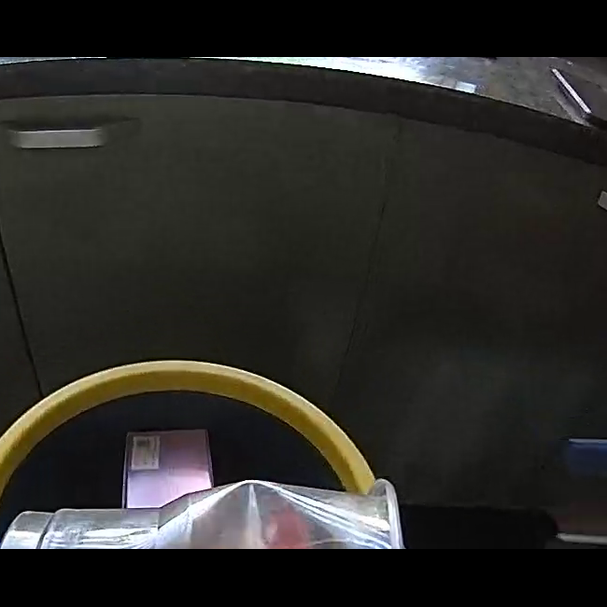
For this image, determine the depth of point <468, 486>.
937 mm.
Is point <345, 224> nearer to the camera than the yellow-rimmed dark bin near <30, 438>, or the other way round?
The yellow-rimmed dark bin near <30, 438>.
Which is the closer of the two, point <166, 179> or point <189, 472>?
Point <189, 472>.
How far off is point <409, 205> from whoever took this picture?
572 mm.
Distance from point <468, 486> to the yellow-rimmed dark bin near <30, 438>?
815 mm.
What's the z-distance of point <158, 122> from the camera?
499 mm.
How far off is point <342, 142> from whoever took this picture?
524 mm.
